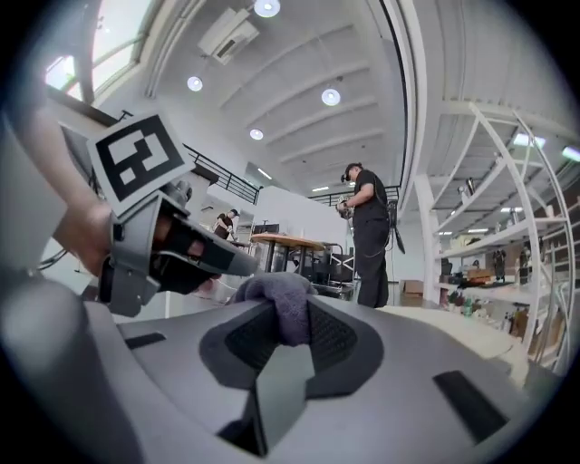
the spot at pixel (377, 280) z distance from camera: 104.1 cm
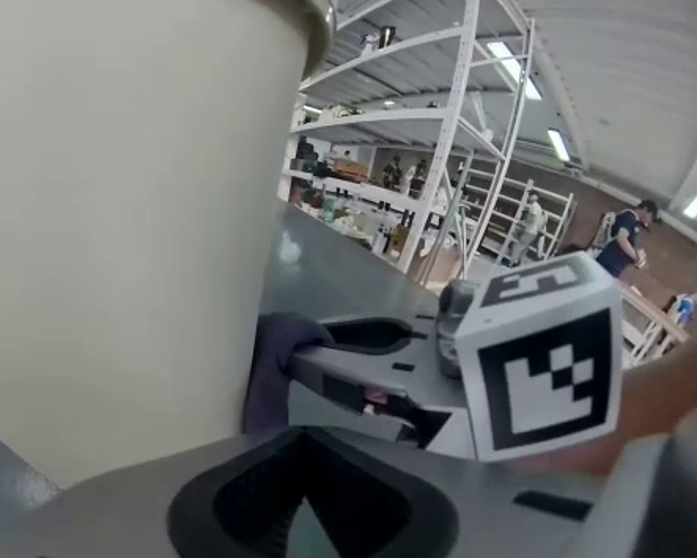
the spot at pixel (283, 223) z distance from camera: 140.7 cm
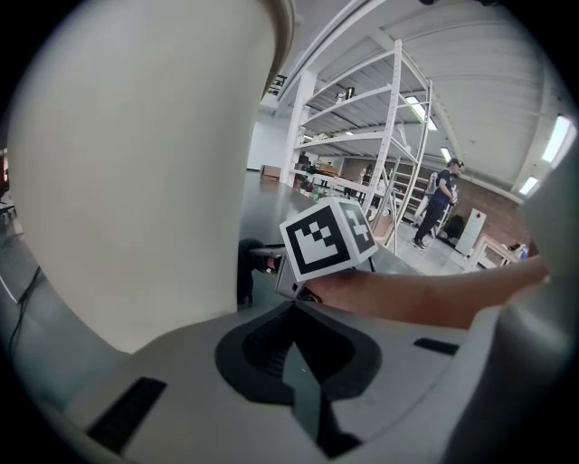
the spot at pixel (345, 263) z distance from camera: 11.1 cm
